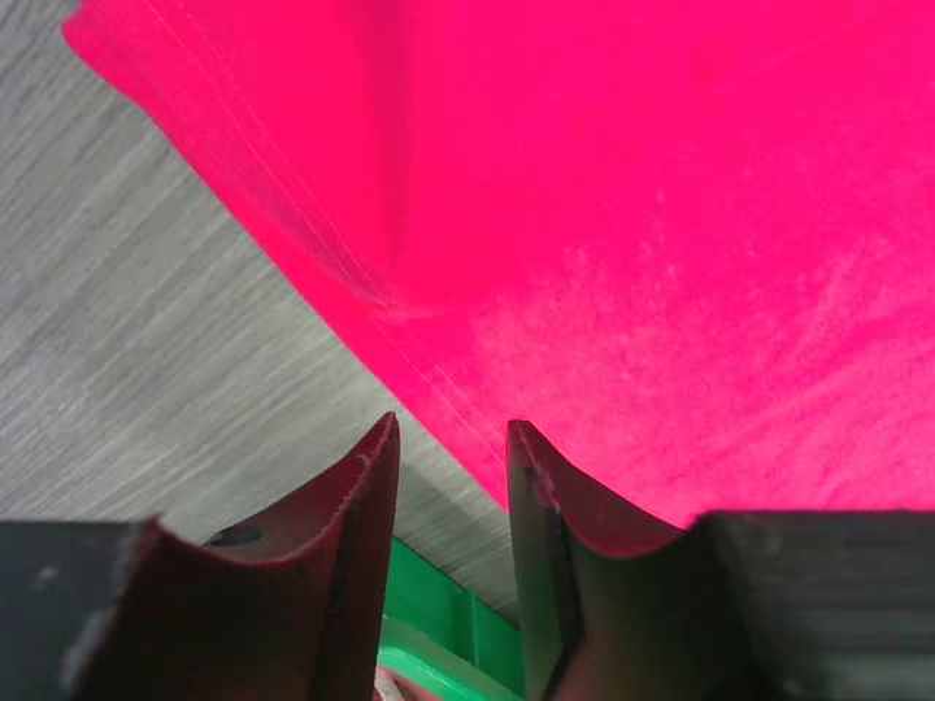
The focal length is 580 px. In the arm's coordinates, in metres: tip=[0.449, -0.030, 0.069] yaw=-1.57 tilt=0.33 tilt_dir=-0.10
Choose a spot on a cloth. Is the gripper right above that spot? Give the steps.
Cloth: at (624, 225)
Spot straight below the gripper: (452, 327)
Error right in the picture ≈ 0.053 m
Error up in the picture ≈ 0.036 m
Picture right, in the arm's axes = (cos(yaw), sin(yaw)) = (cos(-1.57), sin(-1.57)) = (0.001, -1.000)
Picture up, in the arm's axes = (-sin(yaw), cos(yaw)) = (1.000, 0.001)
Move = error right × picture right + error up × picture up = 0.053 × (0.001, -1.000) + 0.036 × (1.000, 0.001) = (0.036, -0.053) m
Target = tip + move = (0.449, -0.030) + (0.036, -0.053) = (0.485, -0.083) m
Distance to move = √(0.036² + (-0.053)²) = 0.064 m
Lined up (within 0.02 m)? 0.064 ≥ 0.02, so no
